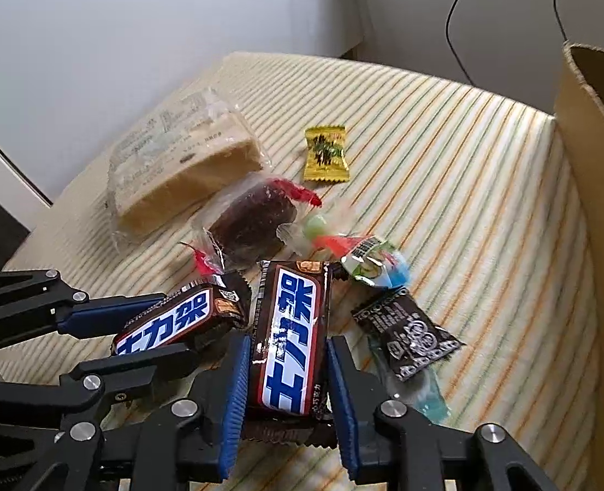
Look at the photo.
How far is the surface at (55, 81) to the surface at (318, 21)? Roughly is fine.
My estimate is 43 cm.
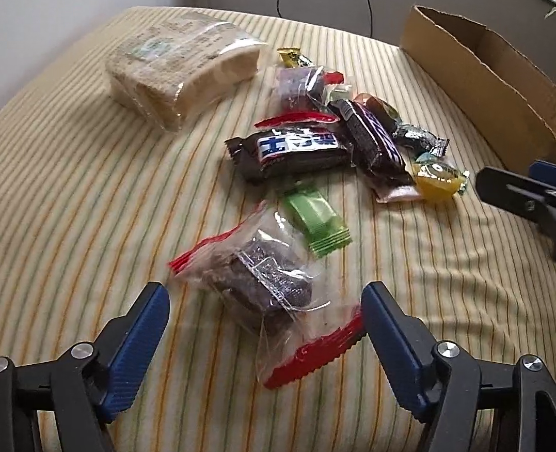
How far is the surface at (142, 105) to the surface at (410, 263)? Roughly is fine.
My estimate is 19 cm.
